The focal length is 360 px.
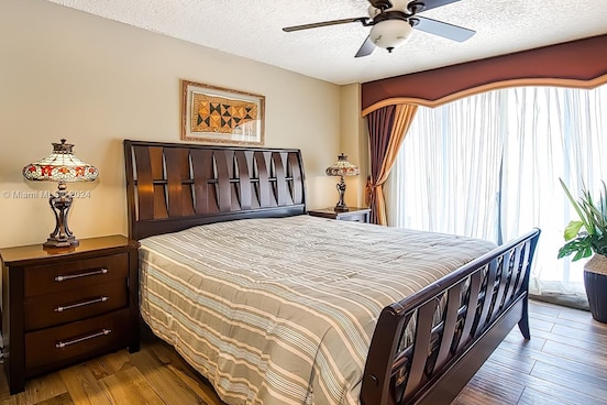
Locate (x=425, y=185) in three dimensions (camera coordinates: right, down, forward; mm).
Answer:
(1519, -216, 4452)

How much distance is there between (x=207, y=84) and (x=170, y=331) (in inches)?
93.2

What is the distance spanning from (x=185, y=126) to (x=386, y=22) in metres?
2.11

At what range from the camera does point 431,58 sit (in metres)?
3.81

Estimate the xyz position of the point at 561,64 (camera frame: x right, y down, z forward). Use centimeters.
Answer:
(245, -132, 337)

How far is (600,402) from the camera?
205 cm

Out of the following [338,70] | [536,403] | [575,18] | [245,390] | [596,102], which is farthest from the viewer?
[338,70]

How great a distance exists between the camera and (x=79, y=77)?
2.69m

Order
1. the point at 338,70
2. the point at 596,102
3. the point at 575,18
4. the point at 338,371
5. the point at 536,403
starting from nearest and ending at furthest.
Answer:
the point at 338,371 < the point at 536,403 < the point at 575,18 < the point at 596,102 < the point at 338,70

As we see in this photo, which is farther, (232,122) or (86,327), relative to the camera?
(232,122)

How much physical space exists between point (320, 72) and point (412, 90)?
1.17m

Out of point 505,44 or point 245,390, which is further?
point 505,44

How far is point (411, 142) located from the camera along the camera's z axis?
4553 mm

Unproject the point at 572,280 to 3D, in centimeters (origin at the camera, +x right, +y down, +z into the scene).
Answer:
(265, 76, 354)

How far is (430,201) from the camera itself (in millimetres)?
4386

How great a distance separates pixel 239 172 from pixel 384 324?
8.99 feet

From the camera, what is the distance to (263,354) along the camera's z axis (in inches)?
55.6

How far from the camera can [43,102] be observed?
8.29 feet

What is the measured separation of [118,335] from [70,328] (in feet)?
0.99

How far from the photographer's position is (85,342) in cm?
229

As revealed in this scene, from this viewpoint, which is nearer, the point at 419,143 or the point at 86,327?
the point at 86,327

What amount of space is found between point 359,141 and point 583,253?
2751 millimetres

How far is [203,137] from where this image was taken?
348 centimetres
